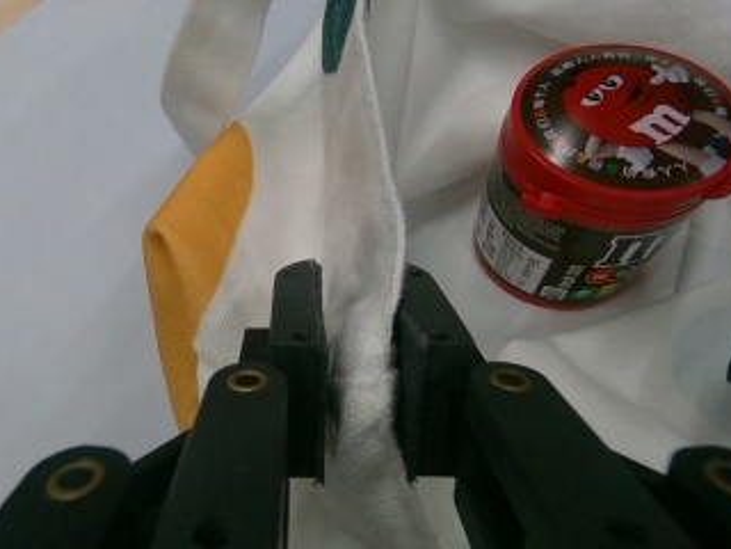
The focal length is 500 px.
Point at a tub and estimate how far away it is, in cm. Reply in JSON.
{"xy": [613, 172], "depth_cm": 13.6}
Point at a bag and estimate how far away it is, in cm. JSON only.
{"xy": [350, 216], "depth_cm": 11.7}
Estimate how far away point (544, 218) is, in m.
0.15
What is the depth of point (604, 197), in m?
0.14
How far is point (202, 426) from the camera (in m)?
0.06
